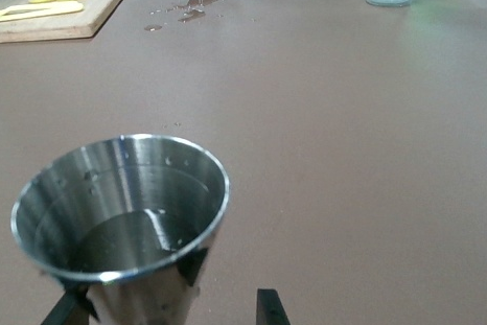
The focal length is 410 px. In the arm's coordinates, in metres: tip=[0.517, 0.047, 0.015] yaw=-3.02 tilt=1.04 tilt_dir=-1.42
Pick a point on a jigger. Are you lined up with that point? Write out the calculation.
Jigger: pixel (122, 210)
Spot straight below the gripper: (172, 304)
Offset right in the image ≈ -0.006 m
Offset up in the image ≈ -0.014 m, ignoring height (the point only appears above the landing spot because of the viewpoint)
Image right, in the arm's axes = (cos(yaw), sin(yaw)) = (cos(-3.02), sin(-3.02)) = (-0.993, -0.121)
Image up, in the arm's axes = (-sin(yaw), cos(yaw)) = (0.121, -0.993)
Move = offset right × image right + offset up × image up = -0.006 × (-0.993, -0.121) + (-0.014) × (0.121, -0.993) = (0.004, 0.015) m
New position = tip + move = (0.517, 0.047) + (0.004, 0.015) = (0.521, 0.062) m
Length of the move = √(0.004² + 0.015²) = 0.016 m
Lined up (within 0.02 m)? 0.016 < 0.02, so yes
